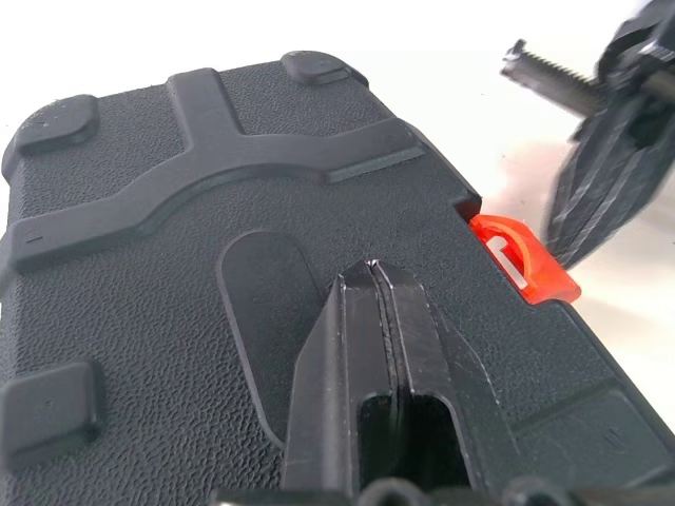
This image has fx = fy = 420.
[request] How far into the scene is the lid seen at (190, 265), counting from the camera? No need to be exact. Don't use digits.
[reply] Eleven centimetres
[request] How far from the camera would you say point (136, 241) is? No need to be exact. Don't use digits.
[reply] Eleven centimetres
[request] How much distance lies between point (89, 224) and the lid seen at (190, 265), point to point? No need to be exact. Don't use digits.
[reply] Three centimetres
